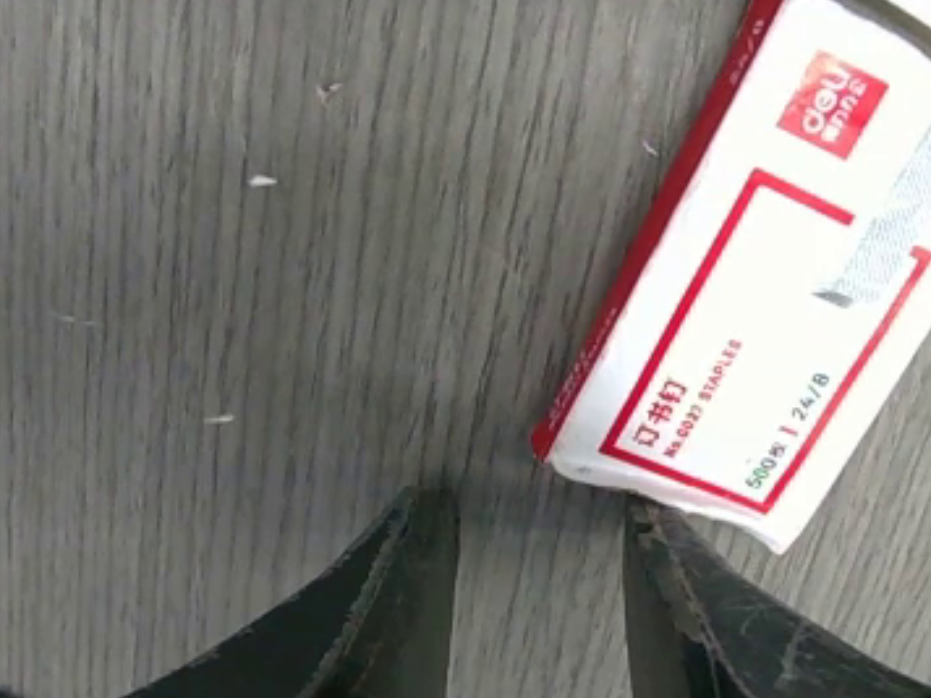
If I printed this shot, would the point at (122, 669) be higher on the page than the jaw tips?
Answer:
No.
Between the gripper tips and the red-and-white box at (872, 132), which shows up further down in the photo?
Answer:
In the photo, the gripper tips appear further down.
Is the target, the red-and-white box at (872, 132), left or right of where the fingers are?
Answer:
My answer: right.
